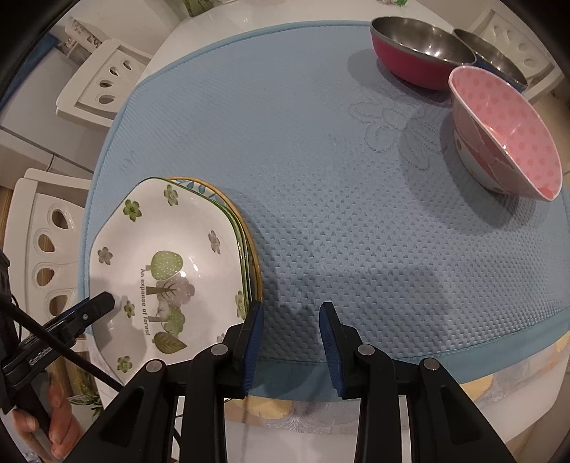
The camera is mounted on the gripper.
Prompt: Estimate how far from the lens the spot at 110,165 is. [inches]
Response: 9.9 in.

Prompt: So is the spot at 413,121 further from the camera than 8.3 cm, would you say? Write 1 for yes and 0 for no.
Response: 1

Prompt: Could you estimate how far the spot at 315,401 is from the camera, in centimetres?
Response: 15.6 cm.

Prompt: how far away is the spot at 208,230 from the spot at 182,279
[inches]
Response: 2.0 in.

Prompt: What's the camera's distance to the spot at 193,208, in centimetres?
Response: 15.8 cm.

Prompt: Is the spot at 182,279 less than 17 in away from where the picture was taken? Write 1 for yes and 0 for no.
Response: 1

